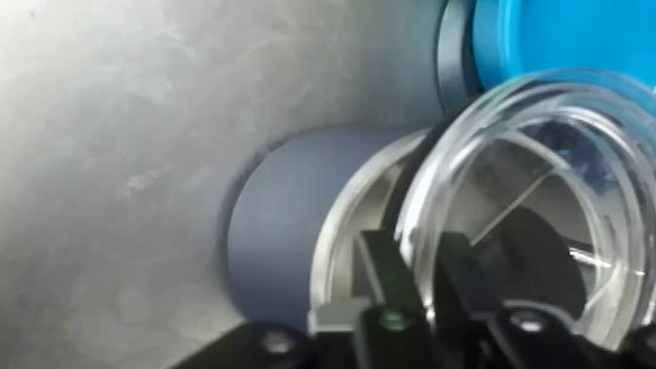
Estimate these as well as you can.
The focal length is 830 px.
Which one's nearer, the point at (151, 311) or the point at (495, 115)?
Closer: the point at (495, 115)
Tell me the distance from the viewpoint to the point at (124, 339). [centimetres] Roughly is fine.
Around 30 centimeters.
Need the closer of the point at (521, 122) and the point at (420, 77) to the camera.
I'd say the point at (521, 122).
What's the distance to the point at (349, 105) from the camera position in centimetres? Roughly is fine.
Its depth is about 32 centimeters.
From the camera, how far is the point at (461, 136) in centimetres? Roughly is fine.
Close to 19 centimeters.
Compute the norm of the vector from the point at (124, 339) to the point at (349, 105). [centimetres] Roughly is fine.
12 centimeters or so.
